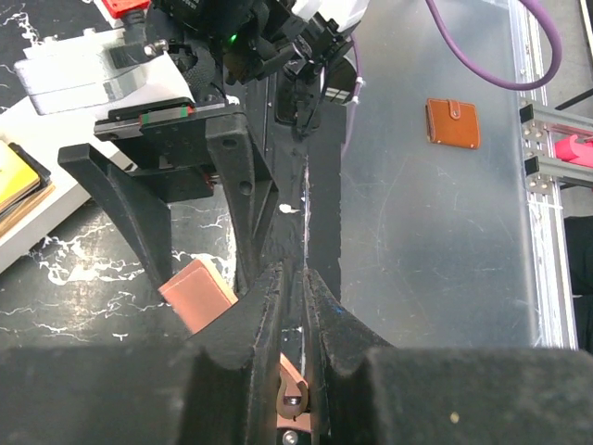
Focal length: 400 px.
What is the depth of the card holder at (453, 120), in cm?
71.3
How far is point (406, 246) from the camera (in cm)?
62.8
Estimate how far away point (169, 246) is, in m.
0.30
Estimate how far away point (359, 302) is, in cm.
58.2
